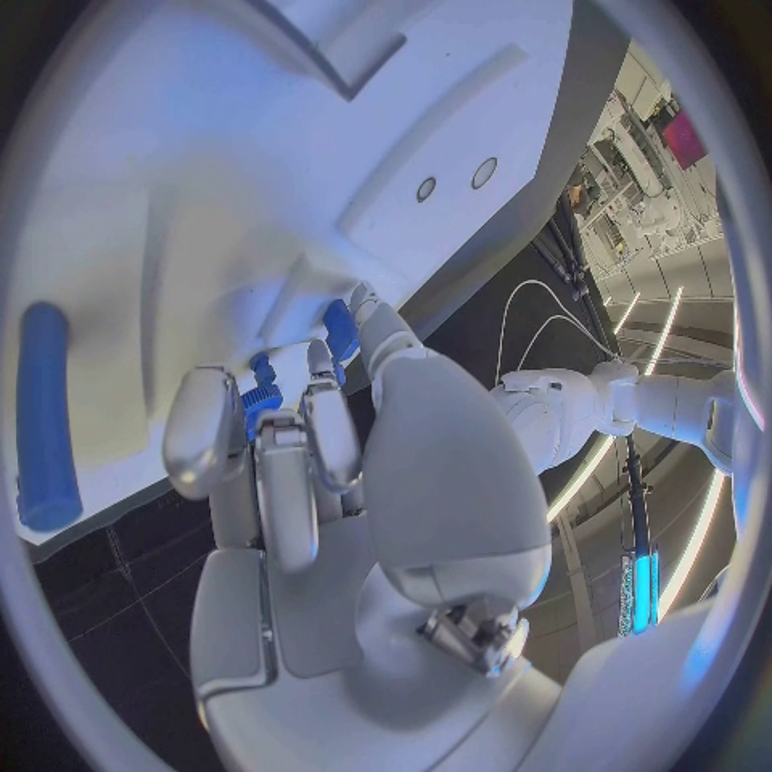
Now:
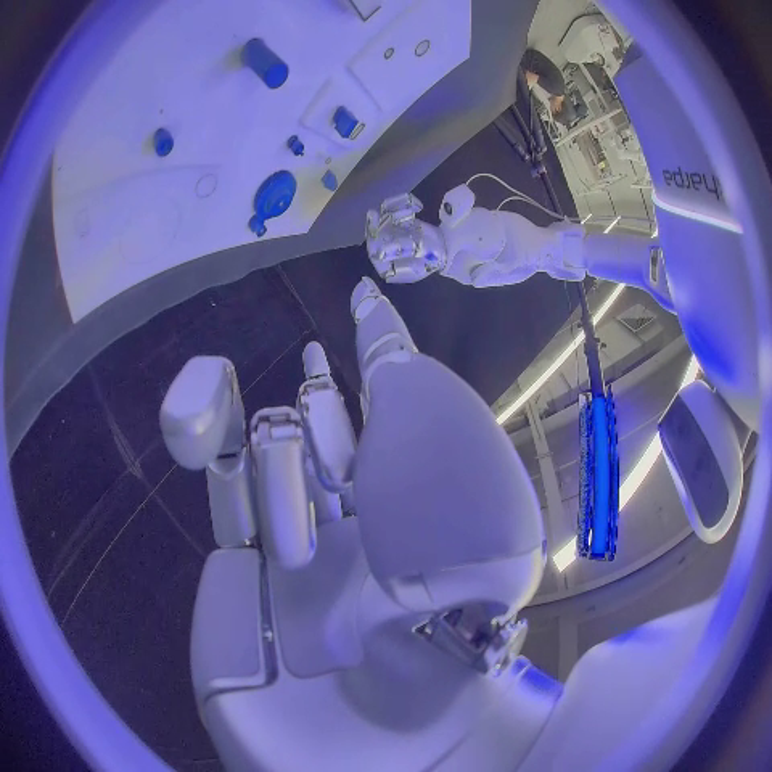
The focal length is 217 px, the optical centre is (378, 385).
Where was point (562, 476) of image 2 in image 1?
[594, 589]
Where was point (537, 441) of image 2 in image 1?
[568, 554]
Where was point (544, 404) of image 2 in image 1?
[575, 509]
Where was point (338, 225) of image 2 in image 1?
[356, 380]
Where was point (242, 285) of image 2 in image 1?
hidden
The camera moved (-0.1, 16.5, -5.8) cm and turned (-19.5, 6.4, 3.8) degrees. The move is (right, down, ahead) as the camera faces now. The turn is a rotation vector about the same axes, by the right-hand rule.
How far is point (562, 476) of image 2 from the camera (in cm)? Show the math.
Same point in image 1: (594, 589)
Lens distortion: too large to triangulate
Estimated depth: about 208.0 cm
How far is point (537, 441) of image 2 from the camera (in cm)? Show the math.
Same point in image 1: (568, 554)
Lens distortion: too large to triangulate
Estimated depth: about 221.3 cm
